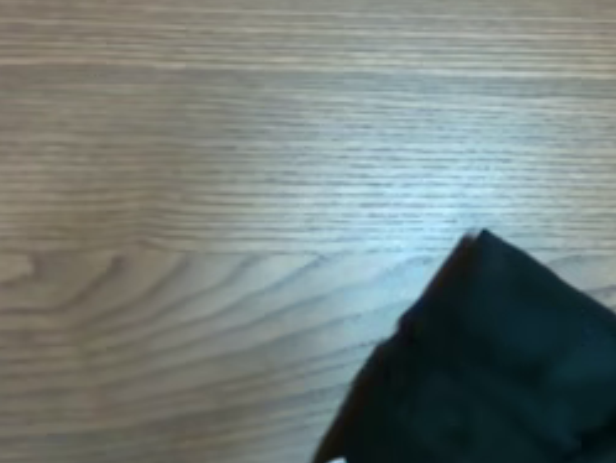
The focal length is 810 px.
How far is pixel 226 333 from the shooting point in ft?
1.288

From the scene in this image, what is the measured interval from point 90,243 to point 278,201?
89mm

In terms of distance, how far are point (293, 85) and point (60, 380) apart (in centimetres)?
17.6

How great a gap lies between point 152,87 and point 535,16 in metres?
0.198

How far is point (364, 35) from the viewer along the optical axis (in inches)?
15.98

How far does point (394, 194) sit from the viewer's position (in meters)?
0.401

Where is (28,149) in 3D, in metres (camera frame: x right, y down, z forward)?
(-0.127, -0.038, 0.394)

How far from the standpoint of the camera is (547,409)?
0.391m

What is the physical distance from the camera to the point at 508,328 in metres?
0.387

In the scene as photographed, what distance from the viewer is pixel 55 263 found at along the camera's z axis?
39.1cm

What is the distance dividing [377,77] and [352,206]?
0.217ft

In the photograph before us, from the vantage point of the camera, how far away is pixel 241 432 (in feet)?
1.278

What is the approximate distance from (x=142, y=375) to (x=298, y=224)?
0.101 metres

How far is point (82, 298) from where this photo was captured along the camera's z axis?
1.282ft

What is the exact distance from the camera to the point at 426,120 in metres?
0.404

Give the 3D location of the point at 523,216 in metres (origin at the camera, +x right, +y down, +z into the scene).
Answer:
(0.111, -0.008, 0.403)

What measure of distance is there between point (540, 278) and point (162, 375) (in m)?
0.187

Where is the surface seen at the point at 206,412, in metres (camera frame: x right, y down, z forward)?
(-0.046, 0.085, 0.390)
